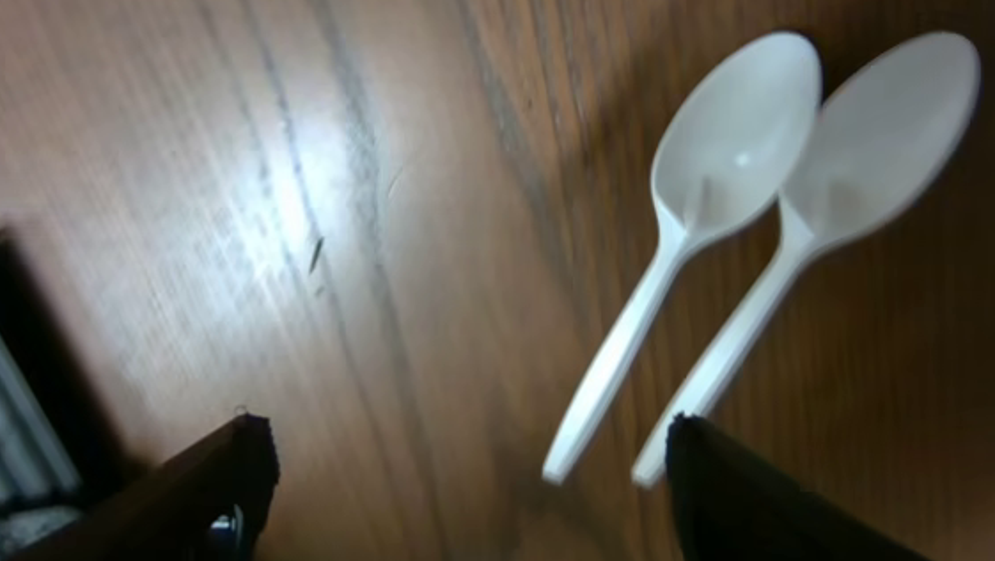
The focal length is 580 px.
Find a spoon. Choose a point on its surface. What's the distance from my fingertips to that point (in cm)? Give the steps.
Where the fingertips would meet: at (458, 448), depth ≈ 9.5 cm
Spoon: at (736, 134), depth ≈ 16.4 cm
Ahead = object depth − fingertip depth = 16.4 − 9.5 = 6.9 cm
Right of the fingertips ≈ 7.9 cm
Down from the fingertips ≈ -6.5 cm
Distance = √(ahead² + right² + down²) = √(6.9² + 7.9² + (-6.5)²) = 12.3 cm
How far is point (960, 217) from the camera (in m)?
0.17
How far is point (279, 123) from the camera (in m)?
0.19
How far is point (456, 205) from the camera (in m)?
0.19
